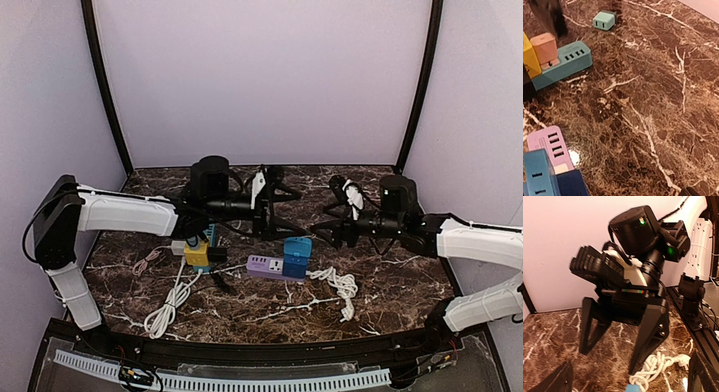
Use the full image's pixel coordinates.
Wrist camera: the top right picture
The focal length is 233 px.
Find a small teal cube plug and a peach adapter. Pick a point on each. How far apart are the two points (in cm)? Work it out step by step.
Small teal cube plug: pixel (604, 20), depth ≈ 50.6 cm
Peach adapter: pixel (545, 46), depth ≈ 38.3 cm
Offset across the image ≈ 12.9 cm
Depth offset = 50.6 - 38.3 = 12.3 cm
Distance = √(offset across the image² + depth offset²) = √(12.9² + 12.3²) = 17.8 cm
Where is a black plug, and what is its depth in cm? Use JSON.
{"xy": [523, 83], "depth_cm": 31.6}
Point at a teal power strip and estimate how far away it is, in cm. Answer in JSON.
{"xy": [565, 61], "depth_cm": 40.6}
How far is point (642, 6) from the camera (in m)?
0.596
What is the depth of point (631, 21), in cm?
54.4
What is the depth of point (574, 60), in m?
0.410
